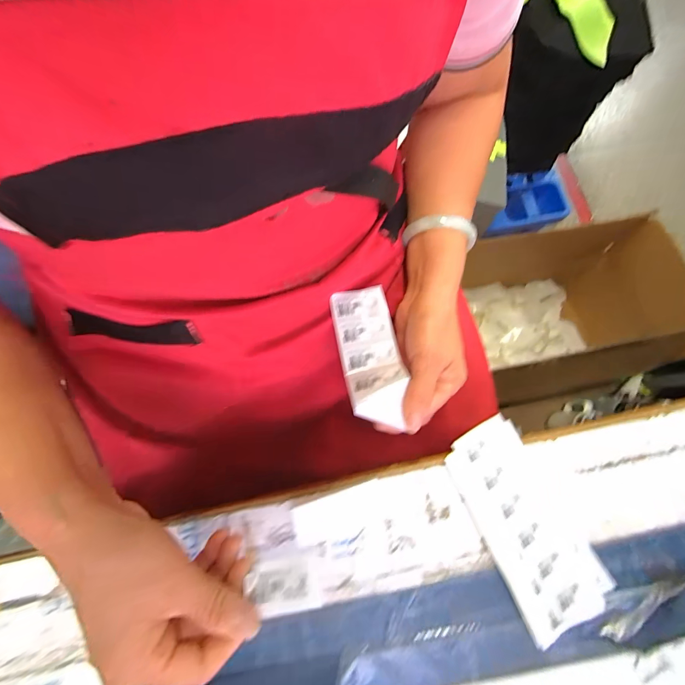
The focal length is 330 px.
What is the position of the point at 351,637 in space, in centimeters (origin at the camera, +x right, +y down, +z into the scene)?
(0.7, 23.8, 26.3)

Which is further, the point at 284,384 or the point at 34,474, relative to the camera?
the point at 284,384

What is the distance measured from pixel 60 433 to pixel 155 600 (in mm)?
130

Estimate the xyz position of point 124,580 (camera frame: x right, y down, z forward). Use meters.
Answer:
(-0.119, 0.130, 0.178)

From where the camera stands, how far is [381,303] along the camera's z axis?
0.310 metres

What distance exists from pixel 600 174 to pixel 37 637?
1.752 meters

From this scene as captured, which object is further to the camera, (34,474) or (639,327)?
(639,327)

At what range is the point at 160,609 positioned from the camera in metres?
0.183

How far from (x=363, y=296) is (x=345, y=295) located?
0.017 meters

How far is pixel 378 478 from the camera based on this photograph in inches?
11.75

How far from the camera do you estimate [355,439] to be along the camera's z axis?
1.261 ft

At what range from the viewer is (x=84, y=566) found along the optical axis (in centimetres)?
17.5

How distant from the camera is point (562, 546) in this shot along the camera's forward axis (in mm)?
266

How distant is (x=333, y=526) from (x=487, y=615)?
0.140 m

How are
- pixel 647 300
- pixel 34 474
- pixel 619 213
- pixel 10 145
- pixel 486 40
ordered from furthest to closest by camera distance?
pixel 619 213 > pixel 647 300 > pixel 486 40 > pixel 34 474 > pixel 10 145

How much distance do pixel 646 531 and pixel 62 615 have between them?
49.5 cm

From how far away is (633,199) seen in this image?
1.332 metres

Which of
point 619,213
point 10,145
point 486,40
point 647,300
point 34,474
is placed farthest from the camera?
point 619,213

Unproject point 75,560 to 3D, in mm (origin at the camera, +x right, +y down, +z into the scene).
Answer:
(-143, 117, 175)

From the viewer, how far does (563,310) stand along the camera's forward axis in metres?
1.076

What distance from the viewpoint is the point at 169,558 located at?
194mm

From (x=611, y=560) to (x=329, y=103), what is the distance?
0.402m

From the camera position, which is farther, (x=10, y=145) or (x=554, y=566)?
(x=554, y=566)
